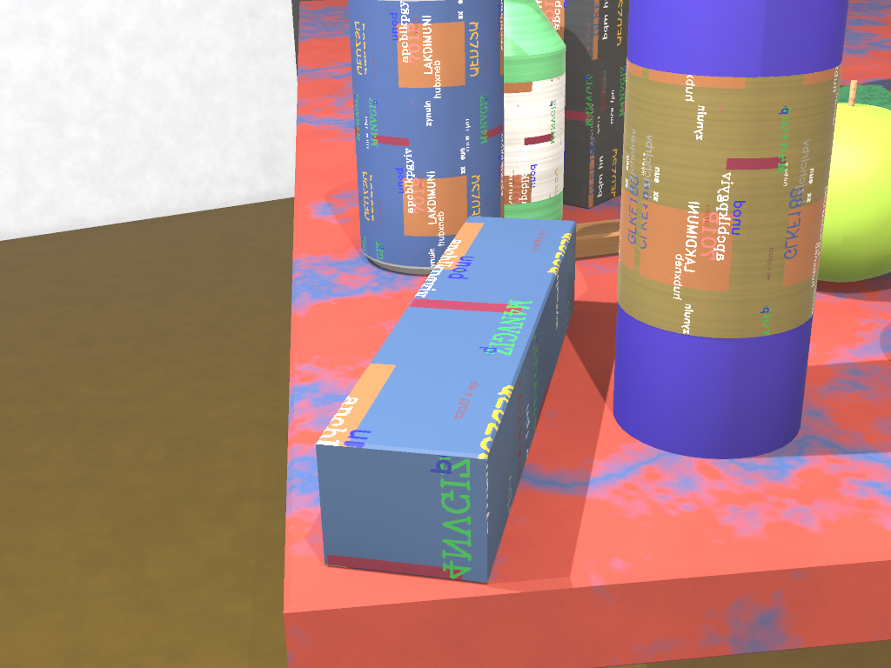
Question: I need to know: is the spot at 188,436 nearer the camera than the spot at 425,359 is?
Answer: No.

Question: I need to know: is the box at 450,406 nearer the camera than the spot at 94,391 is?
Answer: Yes.

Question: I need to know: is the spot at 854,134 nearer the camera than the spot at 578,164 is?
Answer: Yes.

